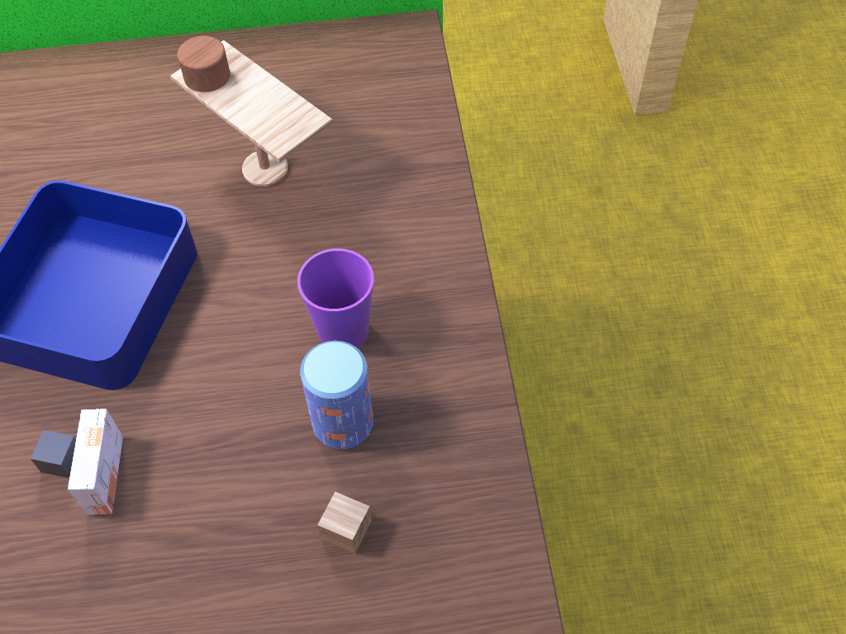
Q1. Tell me the distance between the camera and the block near (x=344, y=522). Roughly is fine.
A1. About 40 inches.

Q2. distance from camera to the cylinder near (x=203, y=63)? Roughly is fine.
A2. About 46 inches.

Q3. Which of the two, the cup near (x=338, y=290) or the spot at (x=670, y=299), is further from the camera?
A3. The spot at (x=670, y=299).

Q4. Find the distance between the spot at (x=525, y=224) and the cup near (x=338, y=290). Roughly is fine.
A4. About 45 inches.

Q5. When you look at this photo, can you tell me which of the two, the spot at (x=306, y=268) or the spot at (x=525, y=224), is positioned farther away from the camera that took it?
A5. The spot at (x=525, y=224).

Q6. how far away is the spot at (x=124, y=255) from the camera in this shot
Roughly is fine.
A6. About 48 inches.

